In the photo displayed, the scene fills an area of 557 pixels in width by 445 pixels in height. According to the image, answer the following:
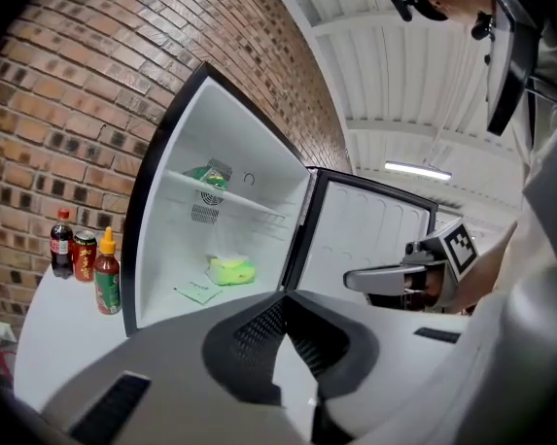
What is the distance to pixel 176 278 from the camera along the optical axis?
0.32 meters

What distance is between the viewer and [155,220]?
1.029 ft

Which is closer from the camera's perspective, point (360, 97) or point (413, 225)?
point (413, 225)

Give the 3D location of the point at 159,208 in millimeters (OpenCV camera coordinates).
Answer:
(-309, -35, 319)

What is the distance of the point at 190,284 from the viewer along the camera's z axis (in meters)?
0.32

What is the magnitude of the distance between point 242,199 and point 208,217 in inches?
6.67

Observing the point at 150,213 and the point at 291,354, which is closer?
the point at 150,213

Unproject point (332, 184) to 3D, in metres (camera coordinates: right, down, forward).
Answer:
(0.167, -0.117, 0.424)

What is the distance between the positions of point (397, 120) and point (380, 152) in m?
0.88

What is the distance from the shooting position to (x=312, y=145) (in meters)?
1.16

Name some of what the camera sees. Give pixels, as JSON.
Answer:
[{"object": "cola bottle", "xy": [61, 247]}, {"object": "sauce bottle", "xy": [108, 277]}, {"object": "can", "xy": [84, 253]}]

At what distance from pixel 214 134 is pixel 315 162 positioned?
1.14m

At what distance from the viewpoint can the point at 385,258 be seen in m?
0.37

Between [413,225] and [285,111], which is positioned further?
[285,111]

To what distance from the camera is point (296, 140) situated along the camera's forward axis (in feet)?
3.15

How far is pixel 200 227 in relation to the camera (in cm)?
42.7

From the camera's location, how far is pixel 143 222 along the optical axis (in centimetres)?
15.4
